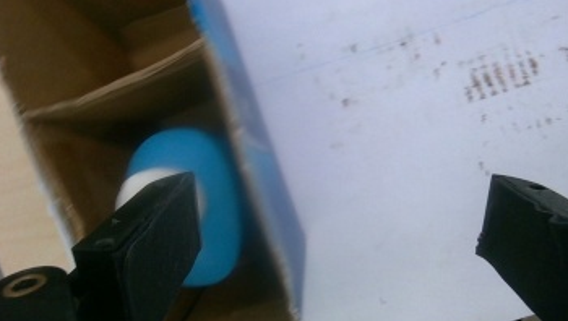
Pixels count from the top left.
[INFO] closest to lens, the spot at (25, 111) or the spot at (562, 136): the spot at (25, 111)
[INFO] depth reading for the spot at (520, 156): 12.8 inches
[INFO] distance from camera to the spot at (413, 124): 13.0 inches
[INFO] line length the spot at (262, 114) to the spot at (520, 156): 9.9 inches
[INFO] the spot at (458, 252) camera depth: 13.2 inches
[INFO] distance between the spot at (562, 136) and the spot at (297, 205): 10.4 inches
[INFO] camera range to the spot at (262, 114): 13.3 inches
